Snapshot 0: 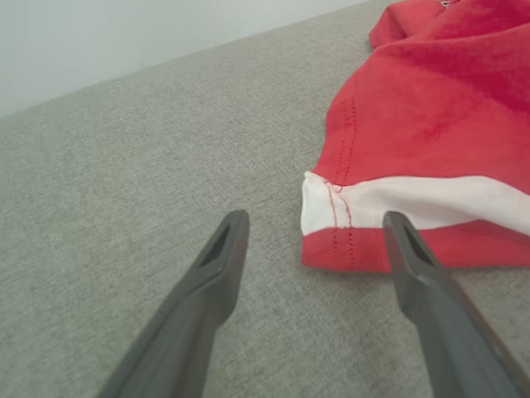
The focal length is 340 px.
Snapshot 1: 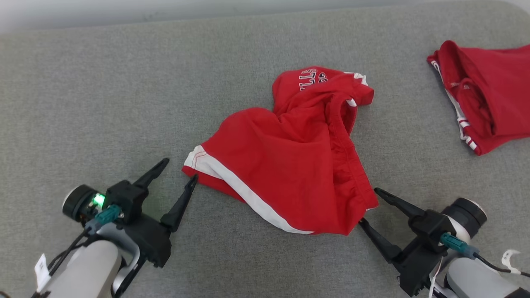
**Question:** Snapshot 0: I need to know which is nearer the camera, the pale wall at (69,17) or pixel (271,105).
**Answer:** Pixel (271,105)

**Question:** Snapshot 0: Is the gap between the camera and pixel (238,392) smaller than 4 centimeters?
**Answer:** No

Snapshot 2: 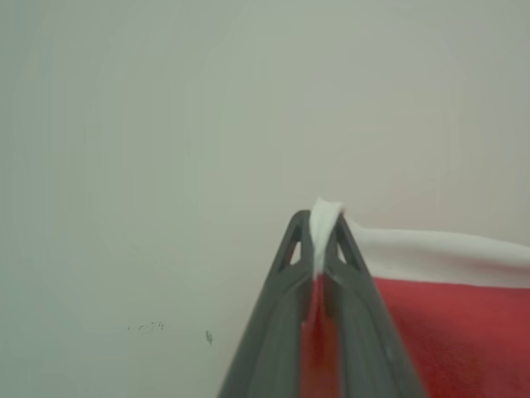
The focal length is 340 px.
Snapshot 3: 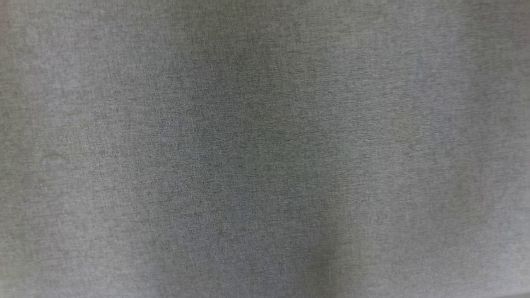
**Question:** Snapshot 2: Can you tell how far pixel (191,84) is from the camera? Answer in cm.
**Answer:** 23.1 centimeters

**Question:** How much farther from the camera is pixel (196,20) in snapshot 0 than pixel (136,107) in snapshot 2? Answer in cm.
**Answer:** 25.5 centimeters

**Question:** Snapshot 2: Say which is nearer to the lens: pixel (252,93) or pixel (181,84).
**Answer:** Pixel (181,84)

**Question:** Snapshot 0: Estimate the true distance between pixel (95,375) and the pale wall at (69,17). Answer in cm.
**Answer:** 41.9 centimeters

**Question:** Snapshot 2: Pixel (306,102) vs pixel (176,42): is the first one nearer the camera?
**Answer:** No

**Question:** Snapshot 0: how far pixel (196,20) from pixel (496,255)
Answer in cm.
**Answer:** 46.5 centimeters

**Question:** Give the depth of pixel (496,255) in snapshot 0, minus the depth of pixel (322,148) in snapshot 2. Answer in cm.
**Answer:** -16.3 centimeters

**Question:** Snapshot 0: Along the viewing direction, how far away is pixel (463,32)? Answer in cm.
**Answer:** 16.0 centimeters

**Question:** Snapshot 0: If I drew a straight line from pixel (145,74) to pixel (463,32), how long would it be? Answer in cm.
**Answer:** 22.9 centimeters

